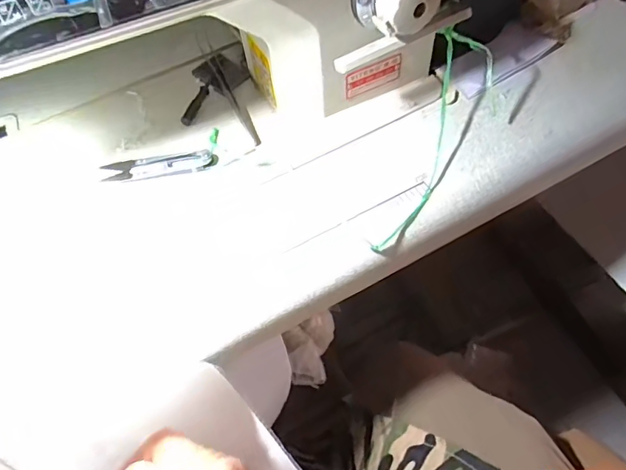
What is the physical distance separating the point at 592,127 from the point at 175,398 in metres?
0.39

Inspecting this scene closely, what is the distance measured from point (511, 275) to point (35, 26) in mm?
928

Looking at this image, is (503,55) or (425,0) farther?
(503,55)

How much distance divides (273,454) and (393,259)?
0.532 feet

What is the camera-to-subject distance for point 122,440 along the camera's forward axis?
0.28 m

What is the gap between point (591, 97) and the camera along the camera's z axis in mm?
420

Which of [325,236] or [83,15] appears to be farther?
[325,236]

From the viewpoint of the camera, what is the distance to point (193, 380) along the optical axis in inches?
11.93

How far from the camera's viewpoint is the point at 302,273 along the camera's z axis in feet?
1.20

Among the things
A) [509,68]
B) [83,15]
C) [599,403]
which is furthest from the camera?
[599,403]

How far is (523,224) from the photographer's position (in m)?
0.96

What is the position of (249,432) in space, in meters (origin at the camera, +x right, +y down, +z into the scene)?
(-0.040, 0.127, 0.312)

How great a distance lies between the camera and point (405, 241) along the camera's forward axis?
37.4 cm

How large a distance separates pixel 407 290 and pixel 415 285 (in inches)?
0.76

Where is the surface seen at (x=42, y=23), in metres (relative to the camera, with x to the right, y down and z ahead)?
(-0.147, -0.115, 0.265)

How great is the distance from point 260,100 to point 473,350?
2.234 feet

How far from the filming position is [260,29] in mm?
353

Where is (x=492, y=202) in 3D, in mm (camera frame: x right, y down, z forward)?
(142, -26, 388)

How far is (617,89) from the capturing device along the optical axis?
42.1 centimetres

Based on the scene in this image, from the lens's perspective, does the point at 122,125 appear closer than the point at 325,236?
No

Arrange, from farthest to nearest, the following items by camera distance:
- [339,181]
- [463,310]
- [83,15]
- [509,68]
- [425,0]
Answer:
[463,310] > [509,68] > [339,181] > [425,0] > [83,15]

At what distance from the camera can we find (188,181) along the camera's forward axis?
0.40 meters

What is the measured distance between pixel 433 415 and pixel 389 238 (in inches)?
8.83
